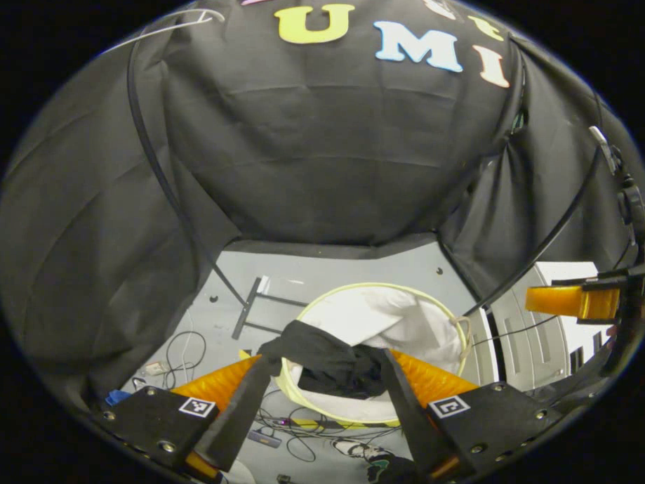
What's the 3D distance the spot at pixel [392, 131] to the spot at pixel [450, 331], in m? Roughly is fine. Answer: 0.84 m
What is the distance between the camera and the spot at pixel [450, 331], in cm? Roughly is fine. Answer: 44 cm
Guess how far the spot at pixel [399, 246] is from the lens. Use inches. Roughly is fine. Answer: 48 in
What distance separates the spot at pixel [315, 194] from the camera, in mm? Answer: 995 mm
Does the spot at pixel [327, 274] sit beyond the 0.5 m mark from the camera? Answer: Yep
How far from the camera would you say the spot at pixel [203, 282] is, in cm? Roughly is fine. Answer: 100 cm
